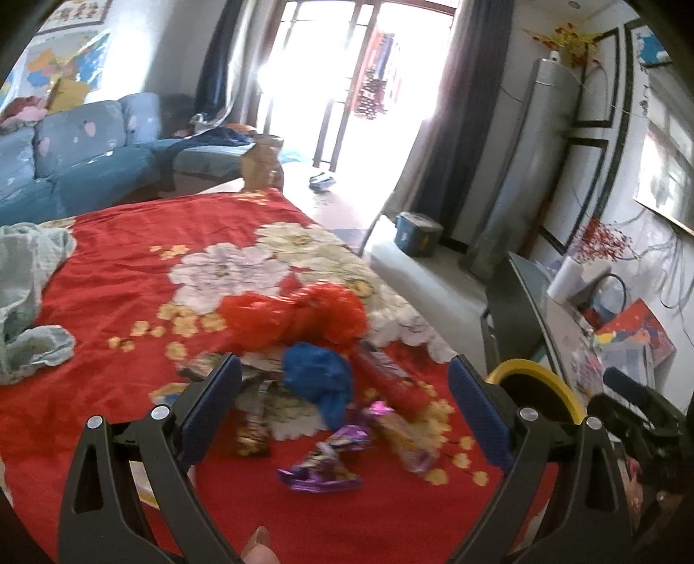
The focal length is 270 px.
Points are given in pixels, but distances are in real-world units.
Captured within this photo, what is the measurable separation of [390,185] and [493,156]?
87.1 centimetres

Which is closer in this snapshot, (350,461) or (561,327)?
(350,461)

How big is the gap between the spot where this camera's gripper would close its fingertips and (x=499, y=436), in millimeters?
84

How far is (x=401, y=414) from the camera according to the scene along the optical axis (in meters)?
0.22

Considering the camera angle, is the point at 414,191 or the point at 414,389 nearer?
the point at 414,389

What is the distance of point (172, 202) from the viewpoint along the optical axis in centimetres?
47.6

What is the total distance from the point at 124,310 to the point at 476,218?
2182 millimetres

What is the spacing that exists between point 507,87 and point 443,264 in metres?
1.52

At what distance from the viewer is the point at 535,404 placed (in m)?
0.40

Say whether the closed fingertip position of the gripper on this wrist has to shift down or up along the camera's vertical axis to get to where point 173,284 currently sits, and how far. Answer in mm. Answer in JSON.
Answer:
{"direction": "up", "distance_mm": 35}

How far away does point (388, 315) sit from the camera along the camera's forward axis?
0.33m

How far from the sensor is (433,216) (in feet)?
6.39

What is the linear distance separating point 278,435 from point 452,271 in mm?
1849

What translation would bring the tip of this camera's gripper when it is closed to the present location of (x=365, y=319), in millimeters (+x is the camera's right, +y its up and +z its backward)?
(22, -2, -151)

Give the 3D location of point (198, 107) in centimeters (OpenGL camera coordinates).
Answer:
(-140.4, 169.2, -183.4)

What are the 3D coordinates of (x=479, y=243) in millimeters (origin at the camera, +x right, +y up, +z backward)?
(985, 301, -1758)

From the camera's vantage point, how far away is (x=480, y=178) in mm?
1741

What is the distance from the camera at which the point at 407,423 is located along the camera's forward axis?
0.708 ft

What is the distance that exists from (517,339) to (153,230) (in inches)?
45.66

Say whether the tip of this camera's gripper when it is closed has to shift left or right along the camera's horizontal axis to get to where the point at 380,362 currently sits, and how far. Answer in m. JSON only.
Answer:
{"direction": "right", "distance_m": 0.034}

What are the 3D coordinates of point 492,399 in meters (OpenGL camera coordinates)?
(0.050, -0.039, -0.074)

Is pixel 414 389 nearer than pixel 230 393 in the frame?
No

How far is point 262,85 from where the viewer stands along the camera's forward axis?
79.36 inches

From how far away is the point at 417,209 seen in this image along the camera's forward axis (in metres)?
1.99

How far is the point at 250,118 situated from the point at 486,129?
2178mm

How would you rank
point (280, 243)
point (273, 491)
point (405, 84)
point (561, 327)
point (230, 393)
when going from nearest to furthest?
point (230, 393) → point (273, 491) → point (280, 243) → point (561, 327) → point (405, 84)

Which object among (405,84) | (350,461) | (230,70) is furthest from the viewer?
(405,84)
